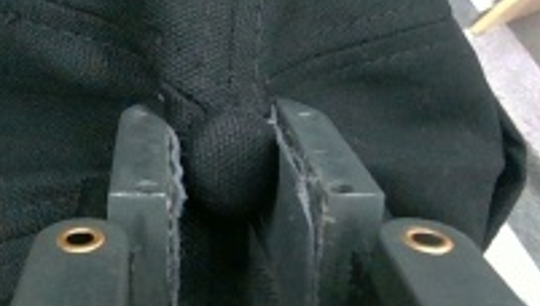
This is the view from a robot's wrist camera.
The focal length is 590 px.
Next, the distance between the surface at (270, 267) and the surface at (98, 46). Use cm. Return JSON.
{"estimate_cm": 5.2}
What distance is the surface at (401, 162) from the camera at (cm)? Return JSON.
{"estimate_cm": 13.0}
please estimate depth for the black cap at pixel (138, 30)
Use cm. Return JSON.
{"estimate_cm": 10.4}
